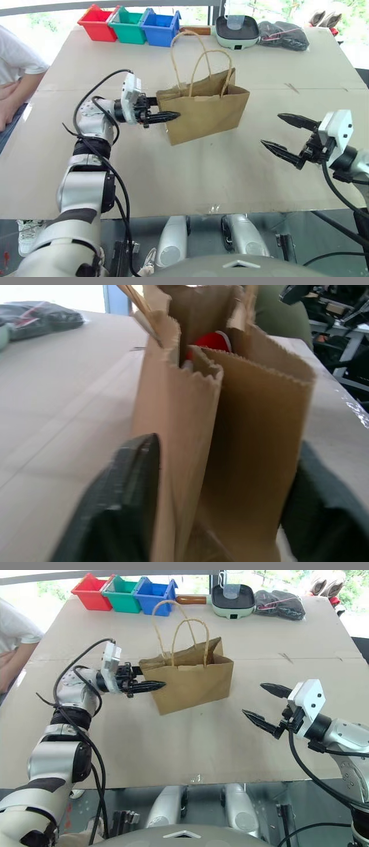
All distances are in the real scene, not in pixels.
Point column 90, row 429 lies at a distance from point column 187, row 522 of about 20.7 cm.
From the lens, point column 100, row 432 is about 24.7 cm away.
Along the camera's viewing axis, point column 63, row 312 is 54.4 cm out.
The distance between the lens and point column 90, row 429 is 25.1 cm.
